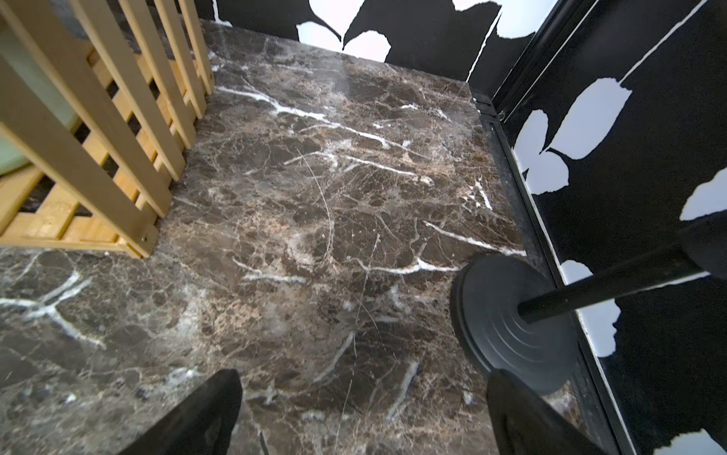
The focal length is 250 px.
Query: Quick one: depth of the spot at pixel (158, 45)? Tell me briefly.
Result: Maybe 7.4 in.
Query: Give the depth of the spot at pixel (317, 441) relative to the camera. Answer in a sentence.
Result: The camera is 6.5 in from the spot at pixel (317, 441).
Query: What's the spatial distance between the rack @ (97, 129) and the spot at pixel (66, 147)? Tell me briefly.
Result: About 0.9 in, straight-line.
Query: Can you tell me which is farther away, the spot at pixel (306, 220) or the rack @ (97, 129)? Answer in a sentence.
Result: The spot at pixel (306, 220) is deeper.
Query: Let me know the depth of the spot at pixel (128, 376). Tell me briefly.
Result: Depth: 6.3 in.
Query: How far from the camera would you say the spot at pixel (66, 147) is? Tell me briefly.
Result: Roughly 4.9 in.
